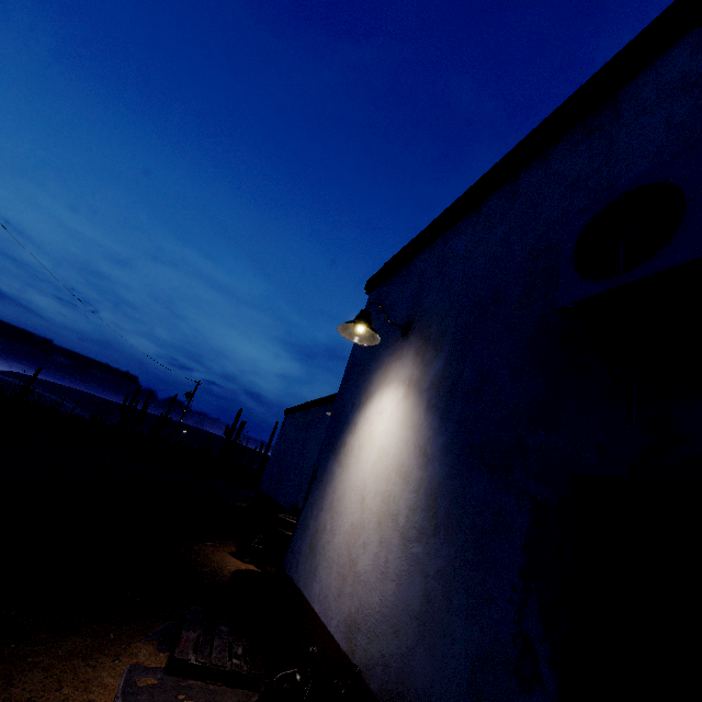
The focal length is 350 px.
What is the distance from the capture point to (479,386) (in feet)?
7.93

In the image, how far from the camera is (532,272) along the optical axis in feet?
7.91

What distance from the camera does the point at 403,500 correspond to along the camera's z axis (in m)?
2.67

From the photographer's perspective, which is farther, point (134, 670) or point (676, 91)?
point (134, 670)

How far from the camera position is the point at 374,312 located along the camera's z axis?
202 inches

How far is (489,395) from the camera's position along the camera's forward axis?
229 cm

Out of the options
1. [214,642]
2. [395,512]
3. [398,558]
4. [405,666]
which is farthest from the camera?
[214,642]

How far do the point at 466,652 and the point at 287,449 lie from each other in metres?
11.7

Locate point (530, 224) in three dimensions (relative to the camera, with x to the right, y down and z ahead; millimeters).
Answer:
(1356, -958, 2654)

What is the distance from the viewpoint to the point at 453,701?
5.49 ft

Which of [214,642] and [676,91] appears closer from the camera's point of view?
[676,91]

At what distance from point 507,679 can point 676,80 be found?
10.5 ft

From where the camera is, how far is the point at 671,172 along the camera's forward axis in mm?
1303

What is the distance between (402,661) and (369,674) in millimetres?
368

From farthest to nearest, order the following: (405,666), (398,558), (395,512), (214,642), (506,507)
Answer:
1. (214,642)
2. (395,512)
3. (398,558)
4. (405,666)
5. (506,507)

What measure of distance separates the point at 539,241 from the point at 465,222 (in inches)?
51.7

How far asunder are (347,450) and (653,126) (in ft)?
11.8

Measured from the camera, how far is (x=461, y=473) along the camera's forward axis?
88.1 inches

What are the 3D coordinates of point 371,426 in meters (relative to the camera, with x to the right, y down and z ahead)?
(0.21, 0.79, 3.69)

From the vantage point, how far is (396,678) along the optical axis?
6.67 feet

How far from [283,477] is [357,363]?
839cm

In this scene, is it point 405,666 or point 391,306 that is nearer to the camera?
point 405,666

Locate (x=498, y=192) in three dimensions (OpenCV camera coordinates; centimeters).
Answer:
(138, -149, 329)
